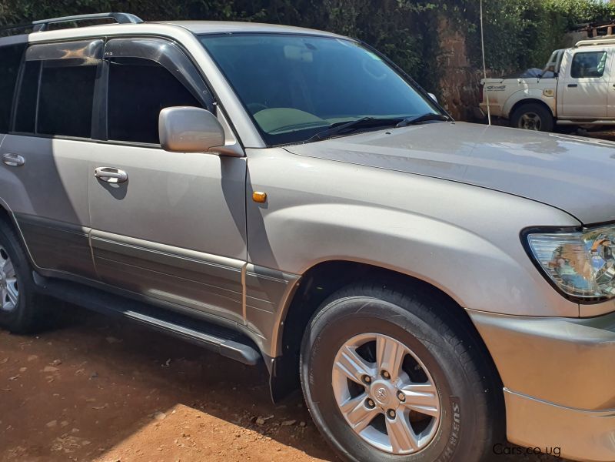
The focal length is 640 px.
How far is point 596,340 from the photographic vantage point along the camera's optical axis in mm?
2064

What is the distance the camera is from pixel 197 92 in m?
3.09

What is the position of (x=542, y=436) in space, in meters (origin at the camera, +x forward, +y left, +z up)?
(2.21, -0.81, -0.71)

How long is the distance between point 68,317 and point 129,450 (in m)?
2.03

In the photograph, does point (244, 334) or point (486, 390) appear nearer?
point (486, 390)

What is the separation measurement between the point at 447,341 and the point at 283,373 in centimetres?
91

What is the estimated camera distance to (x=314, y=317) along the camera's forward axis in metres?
2.72

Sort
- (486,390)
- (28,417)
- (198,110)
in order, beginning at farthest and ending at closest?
(28,417)
(198,110)
(486,390)

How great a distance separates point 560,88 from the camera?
13.2m

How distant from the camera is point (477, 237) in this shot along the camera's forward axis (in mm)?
2203

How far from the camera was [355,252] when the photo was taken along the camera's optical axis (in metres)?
2.47

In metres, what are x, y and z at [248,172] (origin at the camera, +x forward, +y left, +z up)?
(2.82, 0.26, 0.26)

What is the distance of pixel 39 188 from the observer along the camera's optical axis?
383 centimetres

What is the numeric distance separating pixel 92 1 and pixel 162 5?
103cm

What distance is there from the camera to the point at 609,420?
84.0 inches

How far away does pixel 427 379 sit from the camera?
2.47m

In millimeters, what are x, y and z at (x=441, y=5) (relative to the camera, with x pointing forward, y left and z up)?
(13695, -2887, 4839)

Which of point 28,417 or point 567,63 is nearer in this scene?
point 28,417

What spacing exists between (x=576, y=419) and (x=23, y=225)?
3341 mm

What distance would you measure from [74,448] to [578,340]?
2.35 m

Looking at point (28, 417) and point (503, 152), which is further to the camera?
point (28, 417)

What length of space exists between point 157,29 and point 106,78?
0.45m

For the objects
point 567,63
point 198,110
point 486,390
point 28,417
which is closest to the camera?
point 486,390
